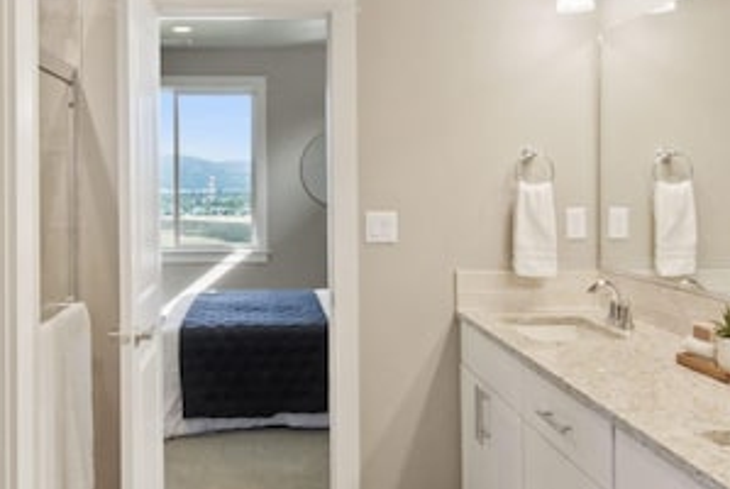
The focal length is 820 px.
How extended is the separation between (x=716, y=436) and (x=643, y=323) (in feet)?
4.19

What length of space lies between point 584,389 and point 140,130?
1.50 m

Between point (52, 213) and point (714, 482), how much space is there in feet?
7.52

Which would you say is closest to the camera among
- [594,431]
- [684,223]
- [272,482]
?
[594,431]

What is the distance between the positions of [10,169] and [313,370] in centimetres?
338

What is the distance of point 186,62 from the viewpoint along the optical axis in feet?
22.7

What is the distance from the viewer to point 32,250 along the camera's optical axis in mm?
1464

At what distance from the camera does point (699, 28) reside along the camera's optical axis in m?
2.56

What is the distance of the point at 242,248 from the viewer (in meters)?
7.01

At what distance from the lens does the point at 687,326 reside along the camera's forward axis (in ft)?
8.92

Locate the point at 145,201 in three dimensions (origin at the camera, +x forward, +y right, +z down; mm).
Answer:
(2622, -720, -141)

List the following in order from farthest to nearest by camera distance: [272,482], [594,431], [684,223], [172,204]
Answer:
[172,204] → [272,482] → [684,223] → [594,431]

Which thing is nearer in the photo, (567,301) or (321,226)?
(567,301)

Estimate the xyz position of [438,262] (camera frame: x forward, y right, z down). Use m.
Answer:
(3.24, 0.28, 0.07)

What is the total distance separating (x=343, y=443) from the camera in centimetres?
321

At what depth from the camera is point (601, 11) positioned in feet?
10.6

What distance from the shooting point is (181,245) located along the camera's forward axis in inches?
273

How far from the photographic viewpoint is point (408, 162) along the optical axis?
10.5 feet

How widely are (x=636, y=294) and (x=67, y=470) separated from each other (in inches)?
80.8

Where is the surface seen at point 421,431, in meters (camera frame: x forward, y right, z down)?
(3.27, 0.21, 0.72)

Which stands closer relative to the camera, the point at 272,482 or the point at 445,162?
the point at 445,162

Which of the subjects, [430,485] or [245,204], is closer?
[430,485]

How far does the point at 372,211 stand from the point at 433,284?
37 cm
